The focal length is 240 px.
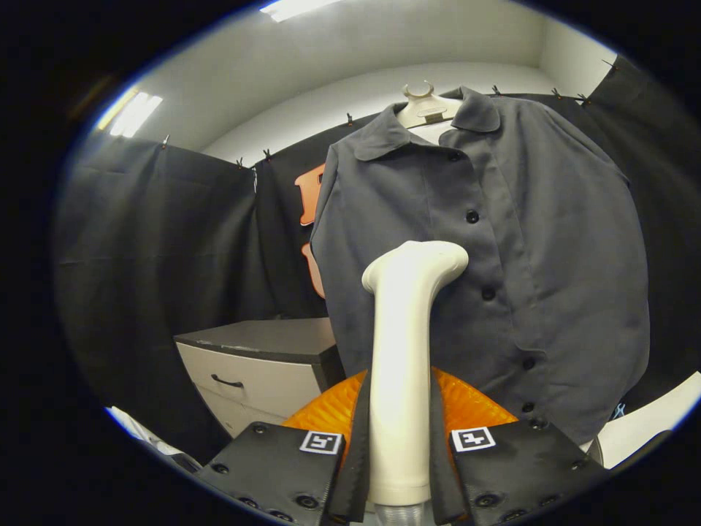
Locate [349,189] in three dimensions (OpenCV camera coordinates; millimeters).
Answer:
(-5, -120, 329)

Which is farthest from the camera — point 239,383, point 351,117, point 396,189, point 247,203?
point 247,203

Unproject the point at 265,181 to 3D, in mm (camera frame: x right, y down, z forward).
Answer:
(-524, -545, 1284)

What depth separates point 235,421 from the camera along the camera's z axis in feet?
1.59

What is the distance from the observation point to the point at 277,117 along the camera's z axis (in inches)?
77.15

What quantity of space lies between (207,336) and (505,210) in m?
0.69

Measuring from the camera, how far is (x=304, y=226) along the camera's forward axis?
3.764 ft

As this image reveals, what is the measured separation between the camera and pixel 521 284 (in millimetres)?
201

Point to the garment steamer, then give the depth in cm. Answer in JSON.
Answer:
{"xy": [404, 365], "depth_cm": 10.7}

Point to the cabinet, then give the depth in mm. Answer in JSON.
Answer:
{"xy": [261, 365], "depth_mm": 355}

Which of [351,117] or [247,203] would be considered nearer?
[351,117]

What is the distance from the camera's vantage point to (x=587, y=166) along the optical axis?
0.16m

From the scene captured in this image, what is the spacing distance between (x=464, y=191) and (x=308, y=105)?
239.1 cm

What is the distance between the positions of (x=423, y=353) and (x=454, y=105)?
41.1cm

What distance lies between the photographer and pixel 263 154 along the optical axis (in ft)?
4.44

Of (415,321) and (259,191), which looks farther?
(259,191)

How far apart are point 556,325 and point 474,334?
3.75 inches

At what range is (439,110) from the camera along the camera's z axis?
0.961 ft

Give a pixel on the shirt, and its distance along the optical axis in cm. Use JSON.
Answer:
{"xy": [510, 277], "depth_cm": 20.9}

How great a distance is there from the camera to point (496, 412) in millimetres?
69
